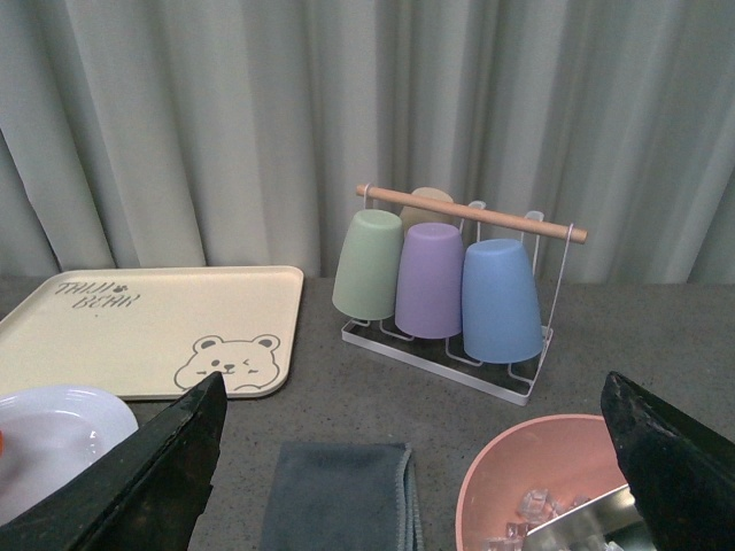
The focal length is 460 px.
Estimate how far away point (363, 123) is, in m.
0.61
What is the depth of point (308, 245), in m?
0.70
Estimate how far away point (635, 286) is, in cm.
68.6
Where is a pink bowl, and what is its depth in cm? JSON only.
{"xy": [563, 454], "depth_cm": 33.9}
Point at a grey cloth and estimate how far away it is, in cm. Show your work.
Position in the image: (340, 496)
Opposite edges: (269, 496), (416, 496)
Size in the image = 416 − 269 = 147 px
Real size ≈ 12.3 cm
Depth = focal length × real size / size in the image = 460 × 12.3 / 147 = 38.5 cm
